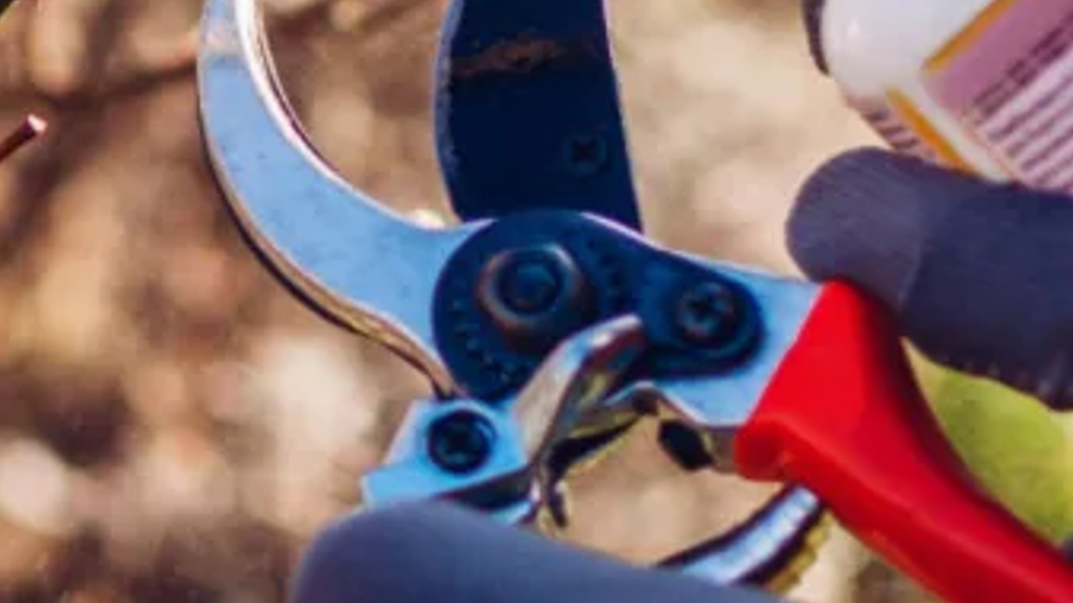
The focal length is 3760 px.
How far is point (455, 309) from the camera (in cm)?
49.0
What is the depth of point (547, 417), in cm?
47.8
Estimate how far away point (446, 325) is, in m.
0.49
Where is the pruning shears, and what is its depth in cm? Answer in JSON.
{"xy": [642, 353], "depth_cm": 48.7}
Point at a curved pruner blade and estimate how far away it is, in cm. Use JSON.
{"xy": [306, 185], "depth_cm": 49.2}
